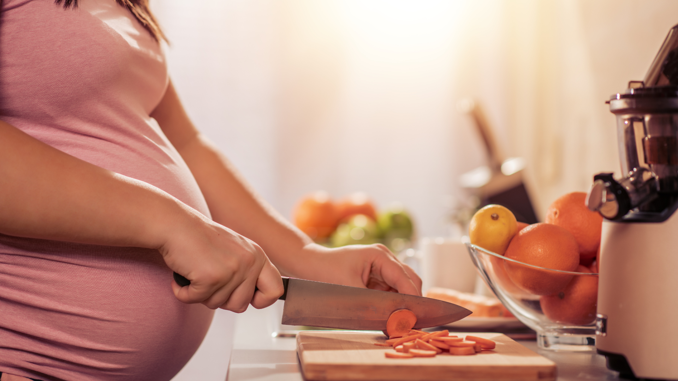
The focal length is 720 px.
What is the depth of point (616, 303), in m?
0.74
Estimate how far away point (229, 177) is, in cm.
104.7
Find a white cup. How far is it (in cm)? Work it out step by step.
Pixel: (447, 264)
Endpoints: (420, 241), (474, 289)
Size in pixels = √((474 − 420)² + (289 − 241)²) = 72 px
Actual size ≈ 13.8 cm
Depth = focal length × actual size ÷ size in pixels = 720 × 13.8 ÷ 72 = 138.0 cm
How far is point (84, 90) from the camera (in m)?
0.82
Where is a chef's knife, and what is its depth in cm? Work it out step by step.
Pixel: (355, 305)
Endpoints: (174, 278), (467, 315)
Size in pixels = √((467 − 174)² + (315 − 278)²) = 295 px
Actual size ≈ 35.4 cm
Depth = focal length × actual size ÷ size in pixels = 720 × 35.4 ÷ 295 = 86.4 cm
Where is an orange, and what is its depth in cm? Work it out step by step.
Pixel: (542, 255)
Endpoints: (516, 284), (568, 232)
Size in pixels = √((568 − 516)² + (284 − 232)²) = 74 px
Actual size ≈ 8.6 cm
Depth = focal length × actual size ÷ size in pixels = 720 × 8.6 ÷ 74 = 83.7 cm
